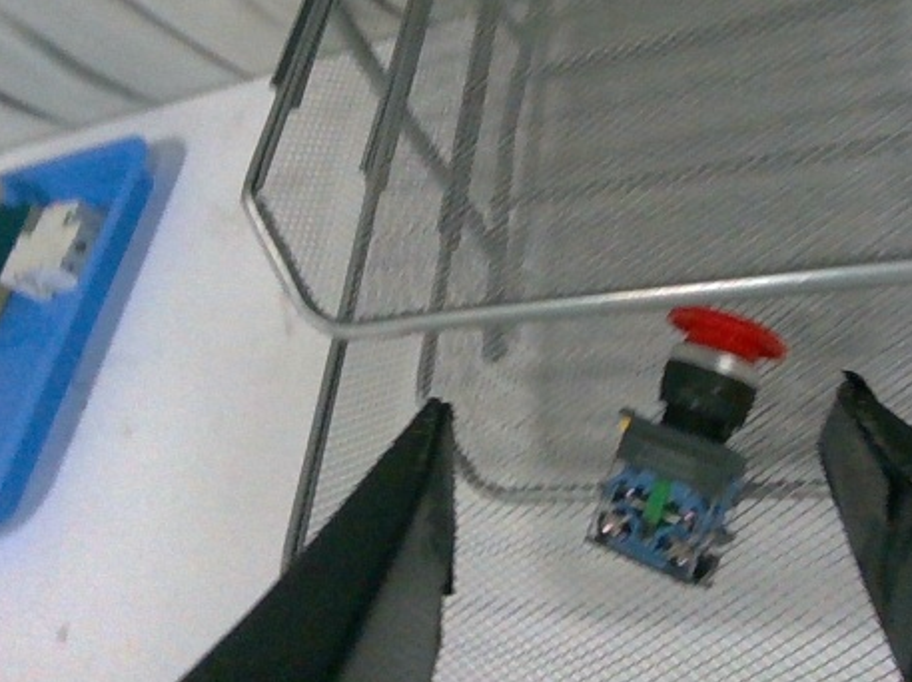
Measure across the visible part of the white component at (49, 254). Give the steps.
Actual span ≈ 8.6 cm
Edges: (29, 296), (76, 201)
Apparent span = √((76 − 29)² + (296 − 201)²) = 106 px
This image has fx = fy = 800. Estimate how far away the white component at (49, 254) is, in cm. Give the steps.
Distance = focal length × actual span / apparent span = 800 × 8.6 / 106 = 64.9 cm
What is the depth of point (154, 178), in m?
0.662
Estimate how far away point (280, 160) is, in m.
0.286
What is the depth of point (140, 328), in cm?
57.2
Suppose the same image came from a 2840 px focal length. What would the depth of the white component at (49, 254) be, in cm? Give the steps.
Distance = focal length × actual span / apparent span = 2840 × 8.6 / 106 = 230.4 cm
